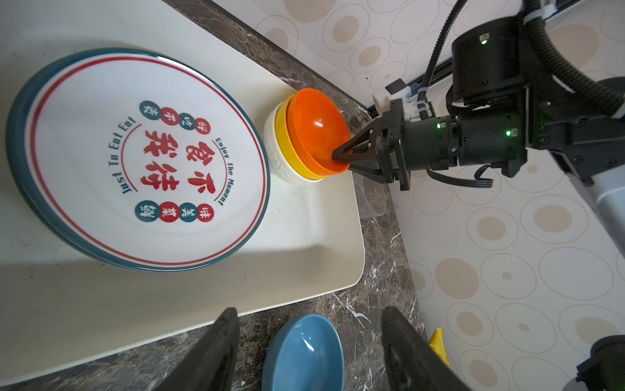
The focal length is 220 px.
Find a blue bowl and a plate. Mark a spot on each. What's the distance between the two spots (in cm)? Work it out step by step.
Blue bowl: at (304, 363), depth ≈ 29.1 cm
Plate: at (135, 150), depth ≈ 19.8 cm
Difference across the image ≈ 28.8 cm
Depth difference = 29.1 - 19.8 = 9.3 cm
Distance = √(difference across the image² + depth difference²) = √(28.8² + 9.3²) = 30.3 cm
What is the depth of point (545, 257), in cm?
50.5
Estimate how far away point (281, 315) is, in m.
0.292
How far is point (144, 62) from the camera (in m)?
0.209
